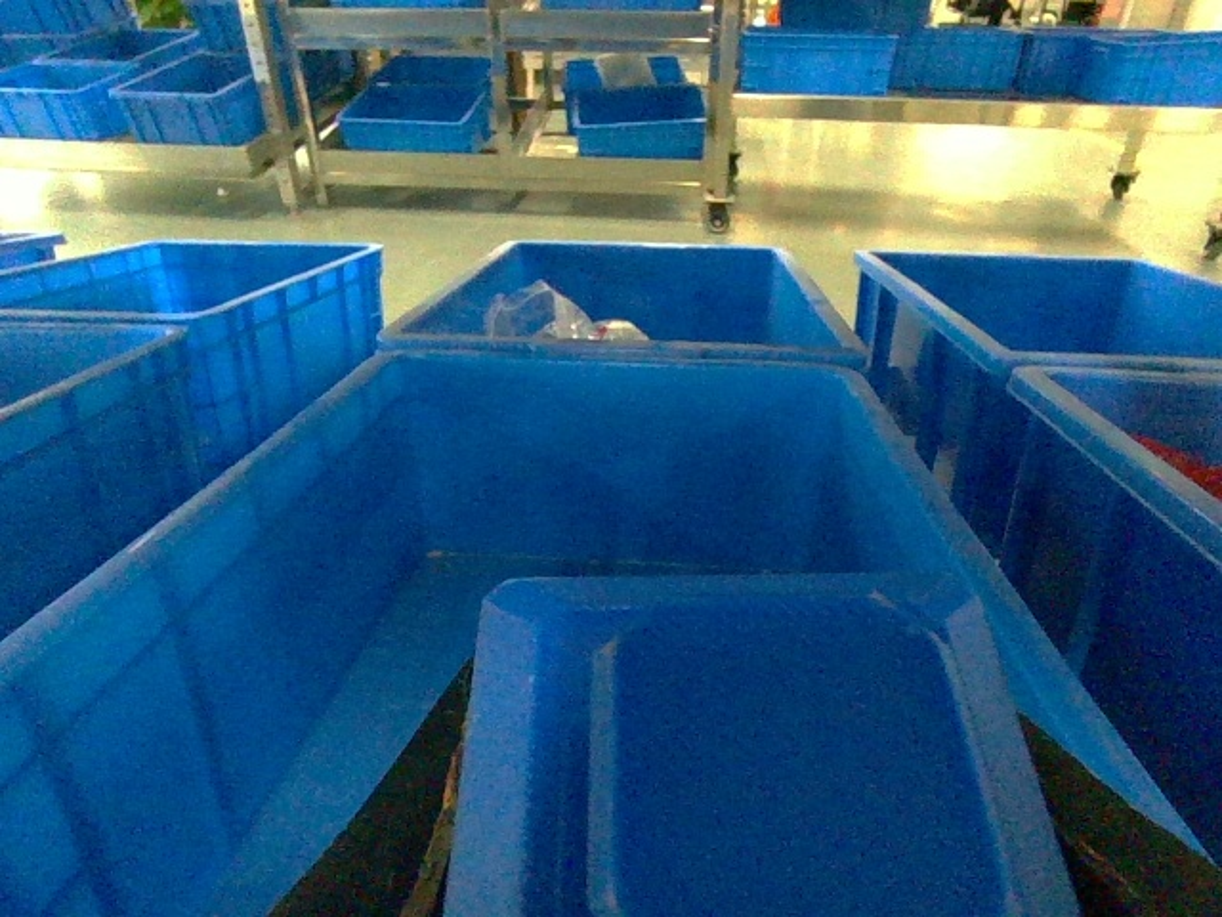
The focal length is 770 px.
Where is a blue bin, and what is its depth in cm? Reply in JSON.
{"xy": [745, 287], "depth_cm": 92.1}
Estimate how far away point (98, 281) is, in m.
0.891
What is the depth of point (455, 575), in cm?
54.2
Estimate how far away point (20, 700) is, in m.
0.225
